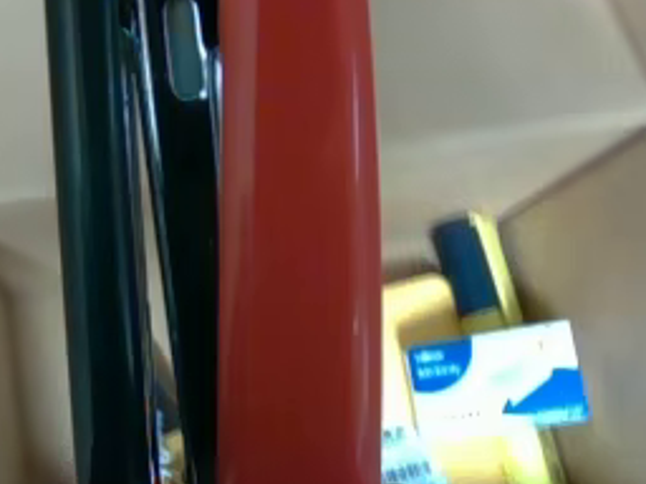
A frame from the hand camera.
1. How far away from the viewer does point 495,119 sit? Measure in mm. Just the number.
217
2. Point 112,452 vs point 435,260: is the first one nearer the camera? (Y/N)
Y
3. Which is nearer to us in this shot, point 31,233 or point 548,381?
point 31,233
4. quick q: point 286,475 farther from cam than point 44,102? (Y/N)
N
